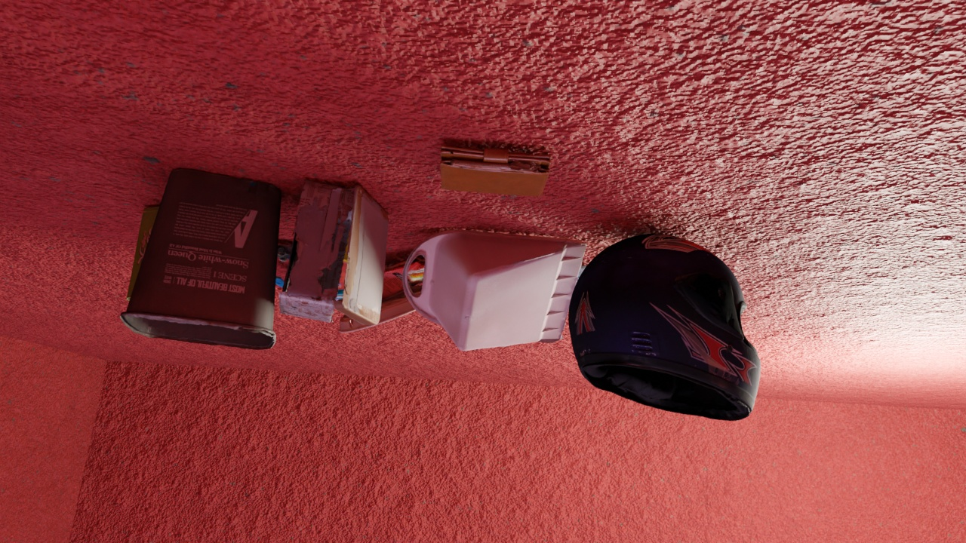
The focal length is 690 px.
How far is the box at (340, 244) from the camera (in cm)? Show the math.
Endpoints: (328, 183), (328, 322)
Actual size: about 19.7 cm
Size in pixels = 322 - 183 = 139 px
Depth = focal length * actual size / size in pixels = 690 * 19.7 / 139 = 97.8 cm
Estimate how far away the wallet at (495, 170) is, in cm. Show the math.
Endpoints: (439, 167), (548, 174)
Actual size: about 13.4 cm
Size in pixels = sqrt((548 - 439)^2 + (174 - 167)^2) = 109 px
Depth = focal length * actual size / size in pixels = 690 * 13.4 / 109 = 84.8 cm
